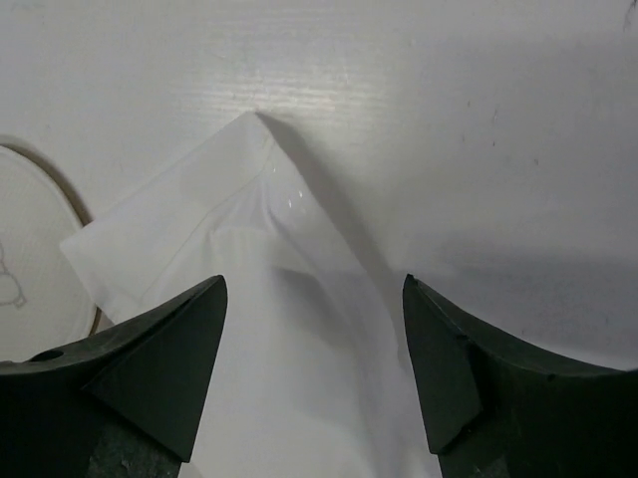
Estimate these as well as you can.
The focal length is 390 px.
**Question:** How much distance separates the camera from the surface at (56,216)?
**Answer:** 23.9 centimetres or so.

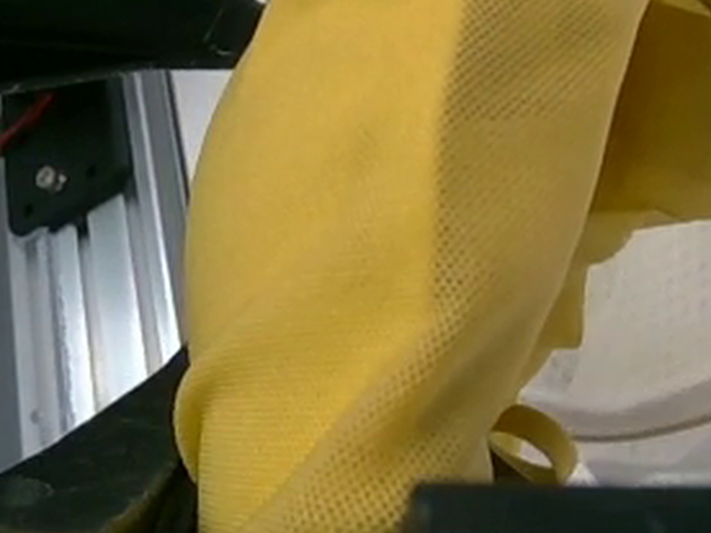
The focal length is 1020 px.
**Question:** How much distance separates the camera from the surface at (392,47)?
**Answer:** 7.6 centimetres or so.

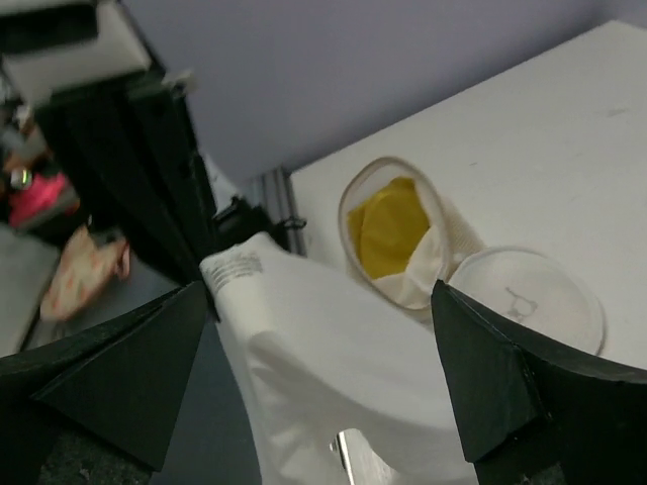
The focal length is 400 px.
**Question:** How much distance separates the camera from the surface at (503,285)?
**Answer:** 46.0 centimetres or so.

